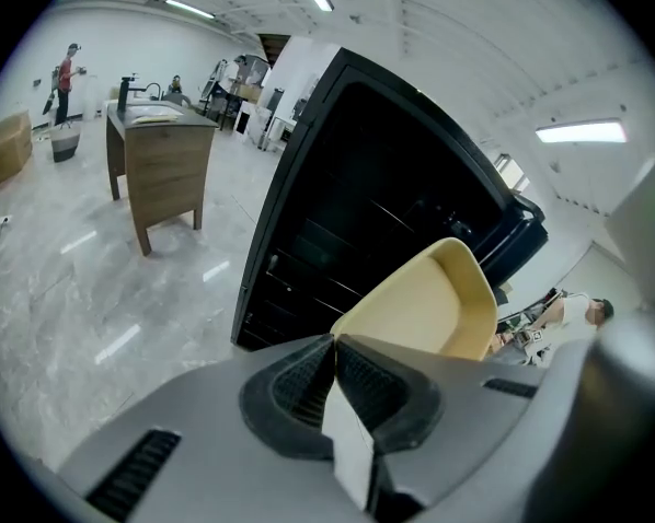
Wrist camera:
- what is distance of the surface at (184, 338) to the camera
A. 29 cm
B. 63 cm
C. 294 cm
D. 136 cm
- B.
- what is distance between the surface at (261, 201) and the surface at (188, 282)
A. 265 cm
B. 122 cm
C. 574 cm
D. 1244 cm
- B.
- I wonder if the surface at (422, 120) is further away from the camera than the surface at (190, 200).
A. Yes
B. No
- B.
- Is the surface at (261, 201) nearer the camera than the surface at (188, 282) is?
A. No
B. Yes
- A.
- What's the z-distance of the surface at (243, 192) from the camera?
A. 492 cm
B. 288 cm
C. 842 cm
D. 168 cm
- D.
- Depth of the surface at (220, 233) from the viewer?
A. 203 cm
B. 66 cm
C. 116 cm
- C.
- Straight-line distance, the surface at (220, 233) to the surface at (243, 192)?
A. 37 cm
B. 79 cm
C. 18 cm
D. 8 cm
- B.
